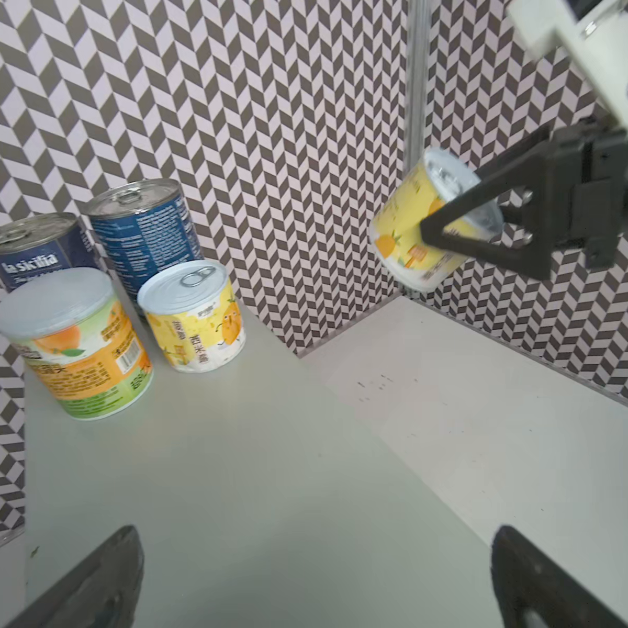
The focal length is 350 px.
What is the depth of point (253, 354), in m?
0.31
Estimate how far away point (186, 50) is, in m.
0.49
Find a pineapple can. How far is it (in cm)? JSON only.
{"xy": [189, 304], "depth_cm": 26.8}
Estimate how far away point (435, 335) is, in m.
0.85
